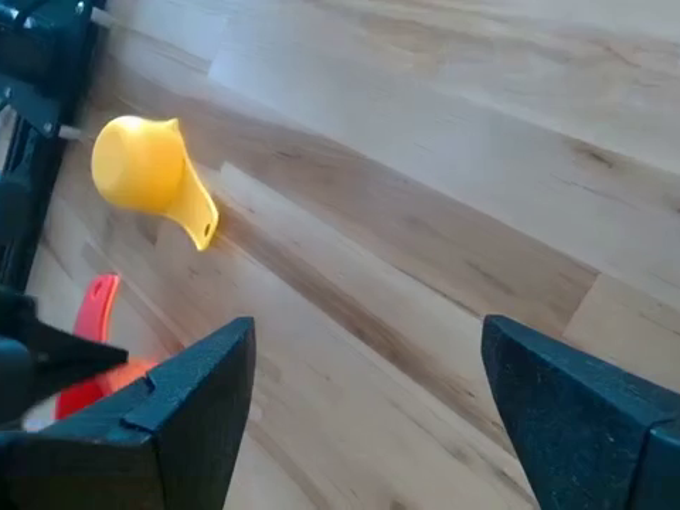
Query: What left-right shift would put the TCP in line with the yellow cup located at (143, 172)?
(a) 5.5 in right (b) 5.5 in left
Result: b
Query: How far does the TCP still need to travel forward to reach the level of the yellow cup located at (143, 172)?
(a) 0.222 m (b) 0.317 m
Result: a
